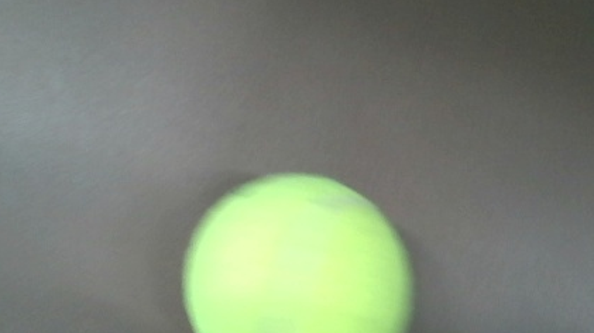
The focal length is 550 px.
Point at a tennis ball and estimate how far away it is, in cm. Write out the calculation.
Position in the image: (297, 288)
Opposite edges: (184, 288), (411, 288)
Size in pixels = 411 - 184 = 227 px
Actual size ≈ 7.3 cm
Depth = focal length * actual size / size in pixels = 550 * 7.3 / 227 = 17.7 cm
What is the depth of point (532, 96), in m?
0.20
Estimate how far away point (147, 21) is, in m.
0.21
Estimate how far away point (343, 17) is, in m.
0.21
